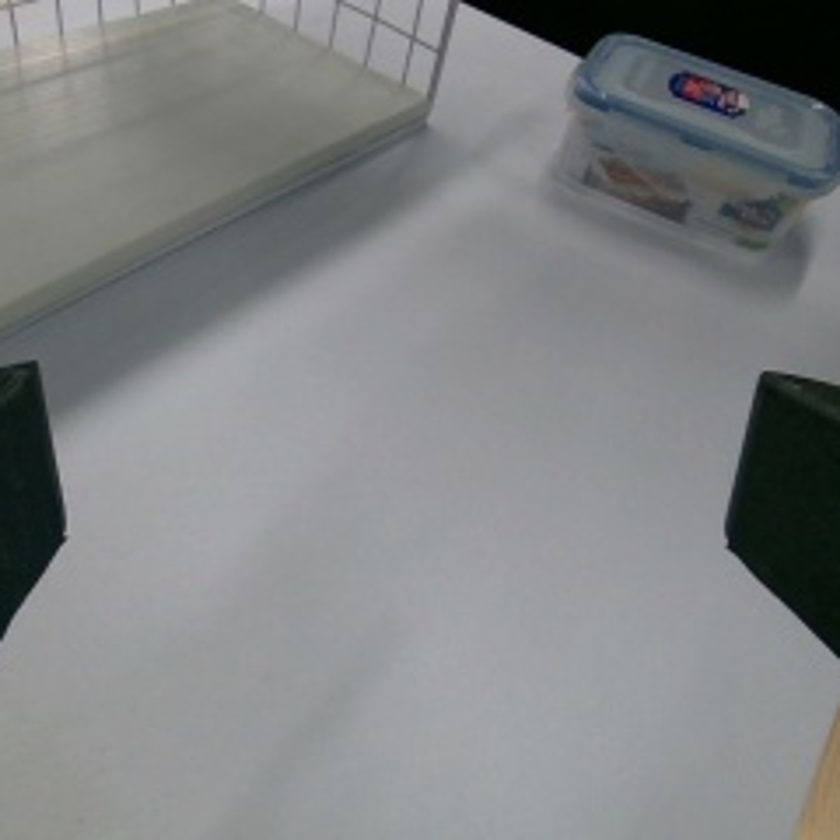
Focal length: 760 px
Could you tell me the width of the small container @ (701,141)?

I'd estimate 12.0 cm.

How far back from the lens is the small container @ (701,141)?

Approximately 33.9 cm.

